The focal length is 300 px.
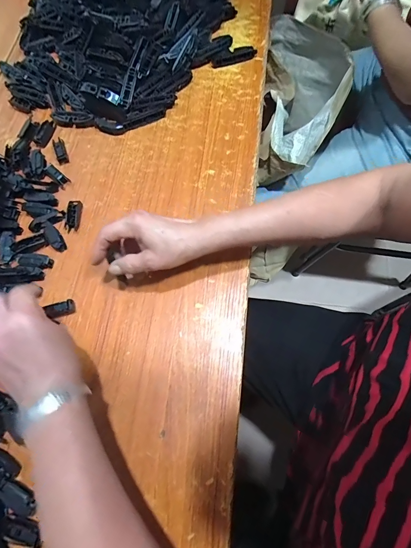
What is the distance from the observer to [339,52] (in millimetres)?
600

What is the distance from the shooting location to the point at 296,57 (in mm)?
677

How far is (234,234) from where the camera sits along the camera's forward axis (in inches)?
13.82

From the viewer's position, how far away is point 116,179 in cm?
48.2

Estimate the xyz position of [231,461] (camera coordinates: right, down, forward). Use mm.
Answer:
(29, 211, 341)

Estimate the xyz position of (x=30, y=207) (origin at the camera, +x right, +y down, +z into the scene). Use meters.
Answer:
(-0.261, -0.099, 0.452)

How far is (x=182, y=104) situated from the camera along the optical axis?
52.4 cm

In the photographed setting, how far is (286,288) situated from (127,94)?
2.409 ft

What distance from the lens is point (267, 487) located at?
0.74 metres

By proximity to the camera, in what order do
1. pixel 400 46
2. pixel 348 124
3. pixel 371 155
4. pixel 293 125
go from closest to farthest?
pixel 400 46, pixel 371 155, pixel 348 124, pixel 293 125

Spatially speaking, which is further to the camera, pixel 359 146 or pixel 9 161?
pixel 359 146

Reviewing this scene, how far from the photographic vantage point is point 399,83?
1.598 ft

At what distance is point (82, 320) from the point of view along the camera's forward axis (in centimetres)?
40.3

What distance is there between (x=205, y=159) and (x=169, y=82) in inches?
6.45

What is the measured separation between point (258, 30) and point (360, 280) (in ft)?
2.56

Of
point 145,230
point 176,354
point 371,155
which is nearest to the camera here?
point 145,230

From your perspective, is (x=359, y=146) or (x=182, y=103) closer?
(x=182, y=103)

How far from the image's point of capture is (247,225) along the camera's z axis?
0.35 meters

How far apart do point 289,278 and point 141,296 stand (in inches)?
27.96

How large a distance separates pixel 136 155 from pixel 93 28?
0.816 ft

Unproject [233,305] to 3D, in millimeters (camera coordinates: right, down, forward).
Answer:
(37, 41, 399)

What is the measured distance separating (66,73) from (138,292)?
0.43 m

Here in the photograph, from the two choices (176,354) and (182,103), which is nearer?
(176,354)
